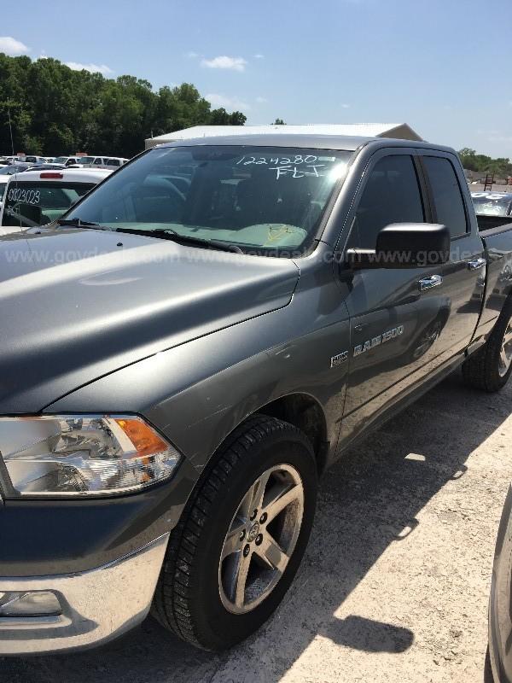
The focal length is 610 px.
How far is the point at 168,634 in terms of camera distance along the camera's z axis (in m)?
2.23

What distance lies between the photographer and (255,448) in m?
1.93

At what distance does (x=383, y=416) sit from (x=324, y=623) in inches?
42.9

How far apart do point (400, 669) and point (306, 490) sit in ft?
2.25

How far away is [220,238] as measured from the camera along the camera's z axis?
2611mm

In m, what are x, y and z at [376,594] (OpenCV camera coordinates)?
(0.50, 1.04, 2.48)

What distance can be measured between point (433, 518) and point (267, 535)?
1.25m

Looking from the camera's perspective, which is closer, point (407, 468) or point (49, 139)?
point (407, 468)

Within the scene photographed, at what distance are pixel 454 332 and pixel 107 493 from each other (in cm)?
258

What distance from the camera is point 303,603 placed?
2.40m

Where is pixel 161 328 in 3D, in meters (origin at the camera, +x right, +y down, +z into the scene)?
(-0.29, -0.04, 1.85)

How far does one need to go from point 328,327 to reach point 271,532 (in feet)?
2.68

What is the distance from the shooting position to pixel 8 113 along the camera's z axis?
2554 inches

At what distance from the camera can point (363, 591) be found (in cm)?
250

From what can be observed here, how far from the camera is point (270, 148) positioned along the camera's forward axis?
9.81 ft

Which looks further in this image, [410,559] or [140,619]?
[410,559]

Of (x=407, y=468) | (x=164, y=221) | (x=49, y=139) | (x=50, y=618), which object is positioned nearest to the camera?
(x=50, y=618)

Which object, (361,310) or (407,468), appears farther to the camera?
(407,468)

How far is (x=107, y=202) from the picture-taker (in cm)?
312

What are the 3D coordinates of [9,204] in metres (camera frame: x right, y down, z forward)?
(-2.43, -1.35, 5.97)

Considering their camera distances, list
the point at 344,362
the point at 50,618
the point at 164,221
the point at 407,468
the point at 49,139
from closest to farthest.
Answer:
1. the point at 50,618
2. the point at 344,362
3. the point at 164,221
4. the point at 407,468
5. the point at 49,139

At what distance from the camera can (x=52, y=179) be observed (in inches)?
231

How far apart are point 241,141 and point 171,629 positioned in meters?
2.33
